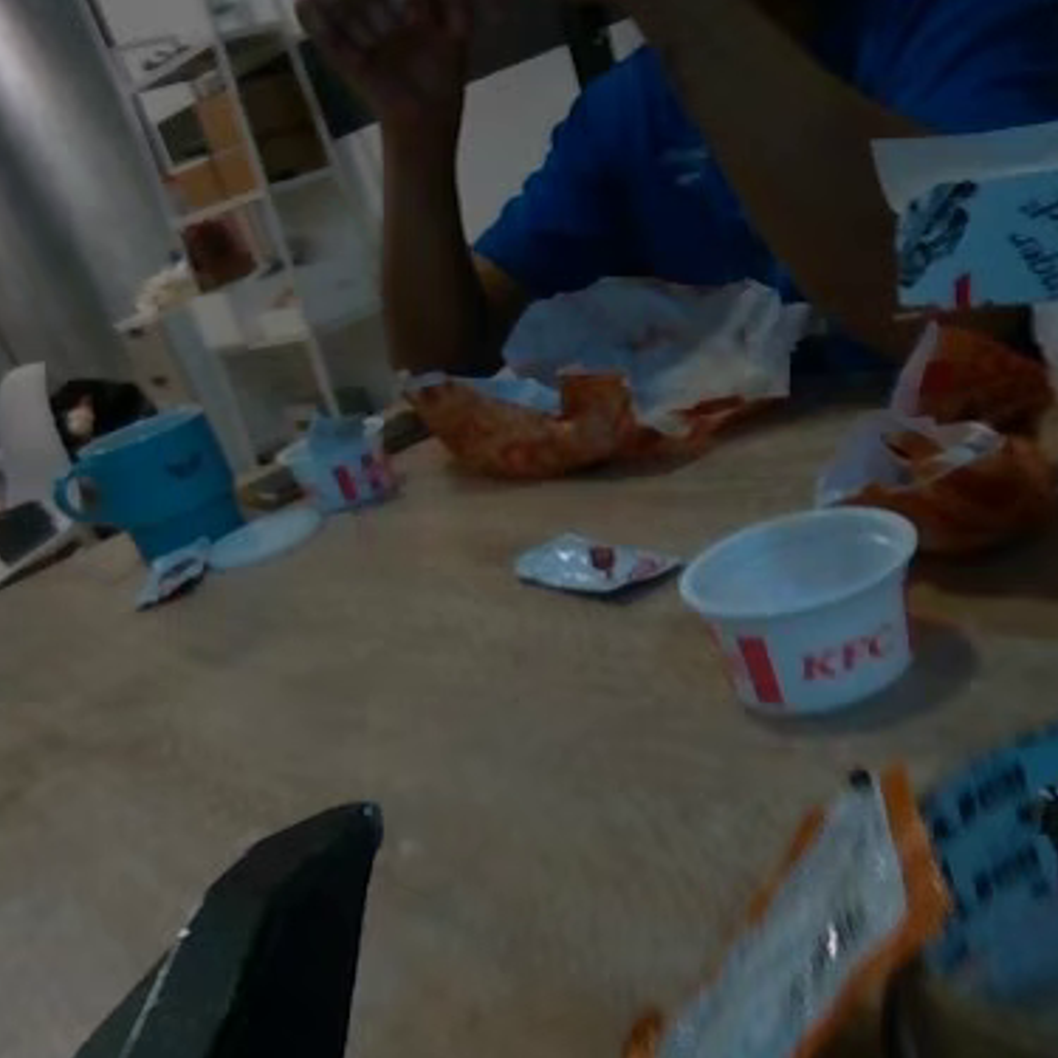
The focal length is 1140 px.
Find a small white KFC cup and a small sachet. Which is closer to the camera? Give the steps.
Small white KFC cup: at (802, 607), depth ≈ 30.7 cm
Small sachet: at (763, 1034), depth ≈ 17.5 cm
Comparison: 17.5 < 30.7
Closer: small sachet
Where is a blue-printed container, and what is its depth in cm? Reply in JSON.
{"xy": [1005, 861], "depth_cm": 18.5}
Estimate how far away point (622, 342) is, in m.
0.733
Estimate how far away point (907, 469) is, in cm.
39.8
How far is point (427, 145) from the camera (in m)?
0.738
